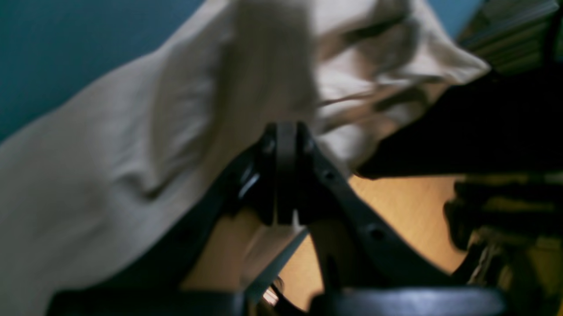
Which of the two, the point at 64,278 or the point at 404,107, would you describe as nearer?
the point at 64,278

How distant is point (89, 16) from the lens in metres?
0.137

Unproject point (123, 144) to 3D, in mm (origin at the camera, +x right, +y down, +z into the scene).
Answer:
(-68, -7, 100)

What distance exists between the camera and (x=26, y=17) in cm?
12.5

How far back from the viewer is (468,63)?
0.832 ft

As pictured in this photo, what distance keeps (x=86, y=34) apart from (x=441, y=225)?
178.3cm

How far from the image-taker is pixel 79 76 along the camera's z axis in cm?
13.3

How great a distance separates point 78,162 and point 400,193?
1457 millimetres

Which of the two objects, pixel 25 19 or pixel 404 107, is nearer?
pixel 25 19

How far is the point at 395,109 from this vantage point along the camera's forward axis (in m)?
0.225

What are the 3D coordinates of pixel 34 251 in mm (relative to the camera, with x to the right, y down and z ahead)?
(-94, 34, 87)

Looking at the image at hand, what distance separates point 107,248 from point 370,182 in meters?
1.271

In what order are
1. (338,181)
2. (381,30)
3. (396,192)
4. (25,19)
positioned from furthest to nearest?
(396,192) > (381,30) > (25,19) > (338,181)

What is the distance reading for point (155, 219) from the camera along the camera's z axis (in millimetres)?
110

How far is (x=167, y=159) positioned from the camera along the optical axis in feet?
0.364

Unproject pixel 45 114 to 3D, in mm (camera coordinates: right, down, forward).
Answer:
(-129, -25, 125)

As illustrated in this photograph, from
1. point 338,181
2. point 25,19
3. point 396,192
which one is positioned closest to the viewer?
point 338,181

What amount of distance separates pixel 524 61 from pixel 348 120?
65.6 cm

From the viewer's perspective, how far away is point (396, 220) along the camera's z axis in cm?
130.1

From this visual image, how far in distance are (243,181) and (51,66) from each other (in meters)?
0.136

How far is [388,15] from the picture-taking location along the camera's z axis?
212 mm

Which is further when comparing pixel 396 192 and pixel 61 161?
pixel 396 192

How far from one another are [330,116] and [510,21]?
2.070 feet
